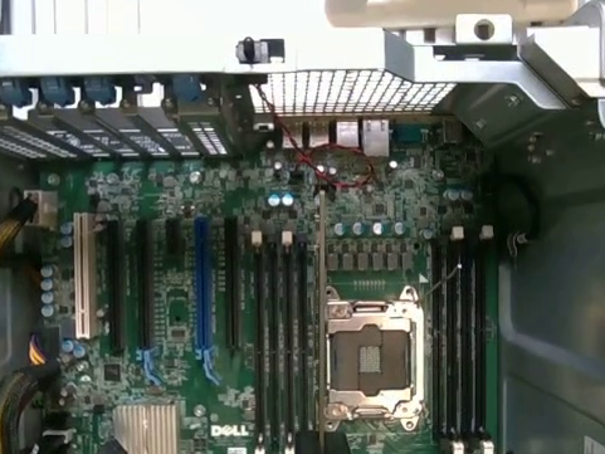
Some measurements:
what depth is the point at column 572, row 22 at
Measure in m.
0.228 meters.

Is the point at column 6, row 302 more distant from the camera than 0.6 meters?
no

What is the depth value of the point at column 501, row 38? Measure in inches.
That's 8.8 inches.

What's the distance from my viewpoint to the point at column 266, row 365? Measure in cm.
That's 34.5 centimeters.

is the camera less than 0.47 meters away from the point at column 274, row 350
yes

